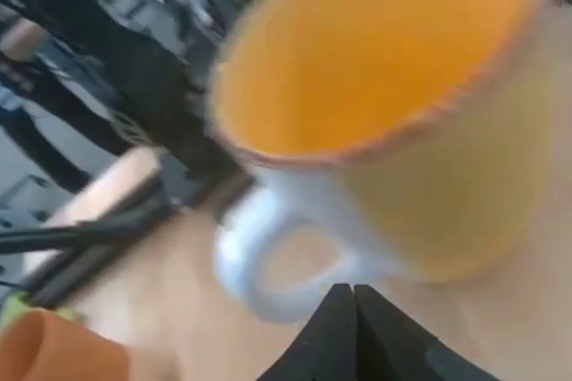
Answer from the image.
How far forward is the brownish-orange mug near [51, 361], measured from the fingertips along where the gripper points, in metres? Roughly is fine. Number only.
0.21

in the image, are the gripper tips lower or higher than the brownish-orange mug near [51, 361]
higher

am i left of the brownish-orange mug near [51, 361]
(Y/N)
N

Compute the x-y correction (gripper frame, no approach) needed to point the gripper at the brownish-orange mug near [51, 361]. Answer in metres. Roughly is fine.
left by 0.24, down by 0.18

